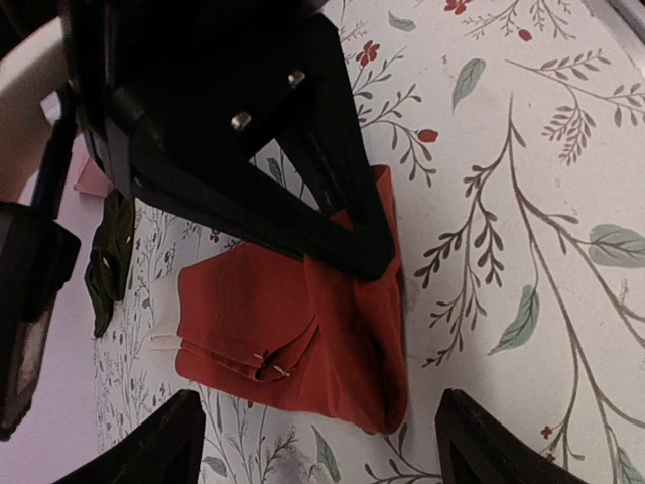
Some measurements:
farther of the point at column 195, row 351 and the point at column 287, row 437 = The point at column 195, row 351
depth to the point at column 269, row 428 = 174 mm
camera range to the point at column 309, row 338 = 158 mm
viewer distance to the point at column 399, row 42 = 171 mm
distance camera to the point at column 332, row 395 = 141 mm
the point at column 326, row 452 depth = 146 mm
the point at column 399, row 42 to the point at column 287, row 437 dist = 227 mm
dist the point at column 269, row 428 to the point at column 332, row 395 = 61 mm
